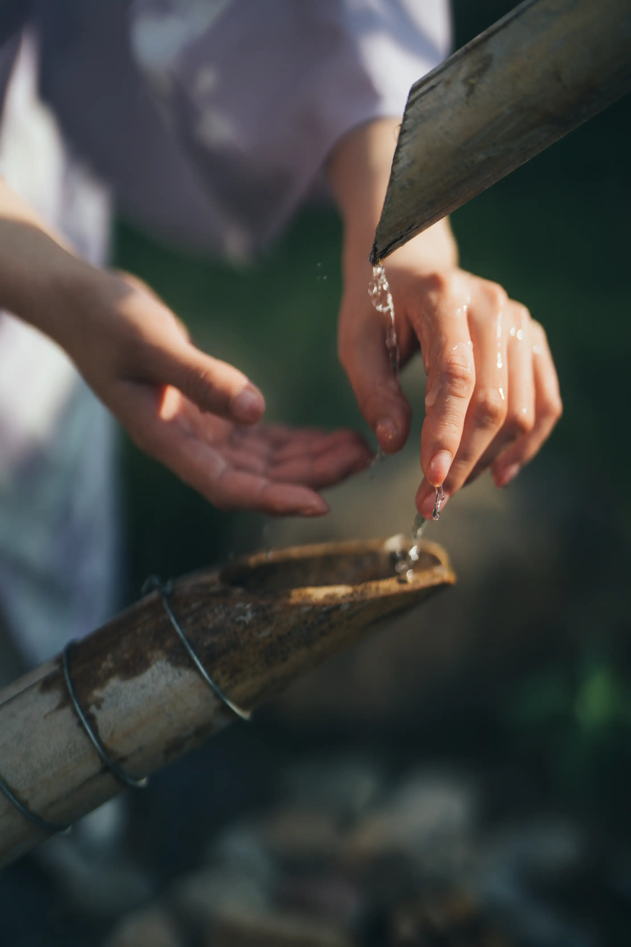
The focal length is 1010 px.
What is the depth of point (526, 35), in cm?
36.3
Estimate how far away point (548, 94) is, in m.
0.37
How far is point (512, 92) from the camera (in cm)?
36.9
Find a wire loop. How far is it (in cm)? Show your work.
Position in the image: (193, 655)
Edge pixels: (149, 576), (242, 718)
Size in pixels = √((242 - 149)² + (718 - 576)²) = 170 px
Physical size ≈ 8.0 cm
Depth = focal length × physical size / size in pixels = 1010 × 8.0 / 170 = 47.5 cm
